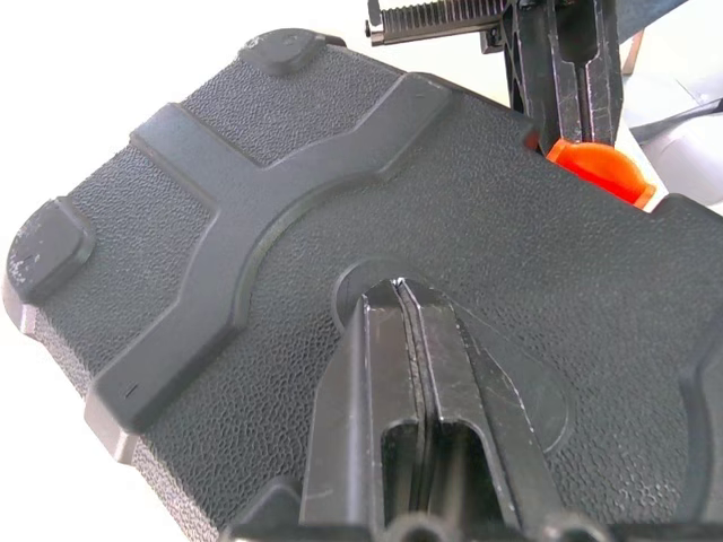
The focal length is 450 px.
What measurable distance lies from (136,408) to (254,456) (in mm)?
34

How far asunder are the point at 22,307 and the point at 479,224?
4.70 inches

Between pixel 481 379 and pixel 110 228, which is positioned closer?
pixel 481 379

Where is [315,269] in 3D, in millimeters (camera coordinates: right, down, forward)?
(-12, -1, 119)

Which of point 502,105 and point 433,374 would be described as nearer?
point 433,374

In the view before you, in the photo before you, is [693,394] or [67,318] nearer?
[693,394]

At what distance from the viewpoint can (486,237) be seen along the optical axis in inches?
4.53

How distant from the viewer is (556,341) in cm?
10.0

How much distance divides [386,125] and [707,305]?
0.289 feet

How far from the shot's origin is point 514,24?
129 millimetres

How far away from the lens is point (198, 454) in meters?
0.099

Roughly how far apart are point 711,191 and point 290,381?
37.4cm

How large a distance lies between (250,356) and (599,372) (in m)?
0.079

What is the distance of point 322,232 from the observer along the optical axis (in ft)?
0.408

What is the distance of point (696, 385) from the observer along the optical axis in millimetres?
93

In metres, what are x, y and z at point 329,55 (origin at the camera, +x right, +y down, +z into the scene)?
(-0.010, -0.067, 0.135)

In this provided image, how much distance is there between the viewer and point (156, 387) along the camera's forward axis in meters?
0.109

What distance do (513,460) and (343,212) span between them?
3.30 inches

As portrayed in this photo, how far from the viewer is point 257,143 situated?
0.125m

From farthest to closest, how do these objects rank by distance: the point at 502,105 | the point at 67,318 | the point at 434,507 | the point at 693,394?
the point at 502,105 > the point at 67,318 > the point at 693,394 > the point at 434,507

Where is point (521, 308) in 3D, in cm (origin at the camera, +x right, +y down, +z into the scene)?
(3.8, 0.8, 10.5)

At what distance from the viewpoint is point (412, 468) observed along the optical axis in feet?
0.204

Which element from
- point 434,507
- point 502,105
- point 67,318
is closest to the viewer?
point 434,507
